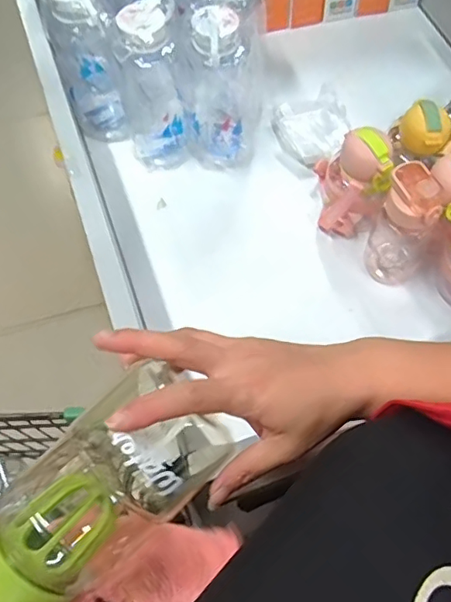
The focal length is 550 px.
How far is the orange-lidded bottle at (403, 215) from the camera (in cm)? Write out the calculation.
Opposite edges: (426, 165), (381, 283)
Physical span ≈ 17.8 cm
Span in the image = √((426 - 381)² + (283 - 165)²) = 126 px
Distance from the camera = focal length × physical span / span in the image = 550 × 17.8 / 126 = 77.7 cm
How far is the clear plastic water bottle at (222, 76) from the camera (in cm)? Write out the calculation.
Opposite edges: (219, 5), (227, 168)
Physical span ≈ 25.1 cm
Span in the image = √((227 - 219)² + (168 - 5)²) = 163 px
Distance from the camera = focal length × physical span / span in the image = 550 × 25.1 / 163 = 84.7 cm
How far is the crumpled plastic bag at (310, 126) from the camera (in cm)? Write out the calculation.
Opposite edges: (276, 141), (346, 111)
Physical span ≈ 13.1 cm
Span in the image = √((346 - 276)² + (141 - 111)²) = 76 px
Distance from the camera = focal length × physical span / span in the image = 550 × 13.1 / 76 = 94.8 cm
